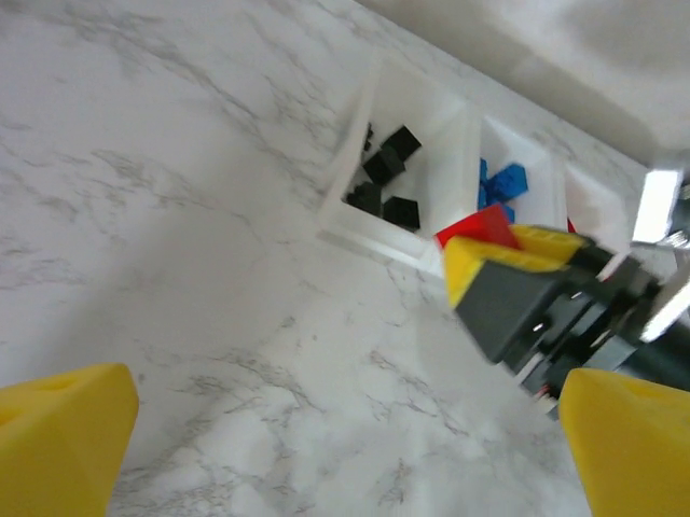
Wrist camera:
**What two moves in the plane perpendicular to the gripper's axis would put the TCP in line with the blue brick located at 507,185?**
It's 18 centimeters to the right and 9 centimeters down in the gripper's frame.

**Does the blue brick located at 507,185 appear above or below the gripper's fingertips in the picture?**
In the picture, the blue brick located at 507,185 is above the gripper's fingertips.

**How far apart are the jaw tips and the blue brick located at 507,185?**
It measures 44 centimeters.

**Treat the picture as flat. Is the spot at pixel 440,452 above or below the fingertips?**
The spot at pixel 440,452 appears below the fingertips in the picture.

